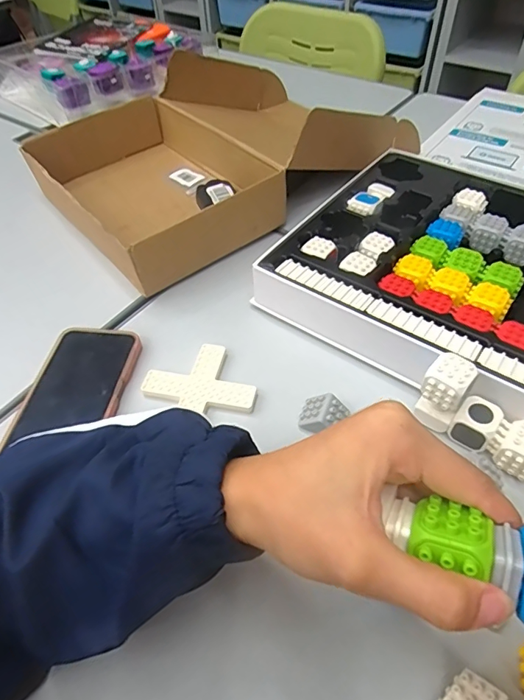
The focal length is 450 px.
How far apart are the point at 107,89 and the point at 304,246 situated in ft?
1.79

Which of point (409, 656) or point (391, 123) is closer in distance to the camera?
point (409, 656)

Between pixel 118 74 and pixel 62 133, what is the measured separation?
24.9 centimetres

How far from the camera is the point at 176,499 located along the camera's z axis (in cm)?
21.0

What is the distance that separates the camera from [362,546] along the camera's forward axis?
166 mm

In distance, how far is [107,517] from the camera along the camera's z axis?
223mm

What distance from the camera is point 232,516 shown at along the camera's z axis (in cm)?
20.4

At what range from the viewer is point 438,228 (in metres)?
0.49

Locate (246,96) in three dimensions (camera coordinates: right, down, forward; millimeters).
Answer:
(-26, -424, 757)

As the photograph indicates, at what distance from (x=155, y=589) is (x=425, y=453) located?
0.14 m

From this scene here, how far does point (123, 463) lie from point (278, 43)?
3.880 feet

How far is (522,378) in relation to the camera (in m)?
0.35

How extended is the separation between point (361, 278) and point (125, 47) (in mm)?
742

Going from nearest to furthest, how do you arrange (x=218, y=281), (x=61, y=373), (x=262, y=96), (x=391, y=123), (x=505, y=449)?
(x=505, y=449) → (x=61, y=373) → (x=218, y=281) → (x=391, y=123) → (x=262, y=96)

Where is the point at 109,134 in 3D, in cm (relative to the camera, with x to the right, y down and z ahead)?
(-21.6, -30.4, 64.0)

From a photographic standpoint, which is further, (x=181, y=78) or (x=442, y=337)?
(x=181, y=78)

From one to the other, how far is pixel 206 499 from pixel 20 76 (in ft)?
3.19

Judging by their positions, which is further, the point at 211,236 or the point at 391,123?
the point at 391,123

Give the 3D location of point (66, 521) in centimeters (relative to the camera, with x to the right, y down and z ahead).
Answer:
(-9.7, 8.5, 22.5)

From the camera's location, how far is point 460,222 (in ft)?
1.64

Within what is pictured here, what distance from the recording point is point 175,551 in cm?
20.7

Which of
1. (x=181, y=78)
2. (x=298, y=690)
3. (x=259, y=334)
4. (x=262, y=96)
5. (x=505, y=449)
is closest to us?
(x=298, y=690)

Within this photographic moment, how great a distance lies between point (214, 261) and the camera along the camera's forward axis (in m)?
0.52
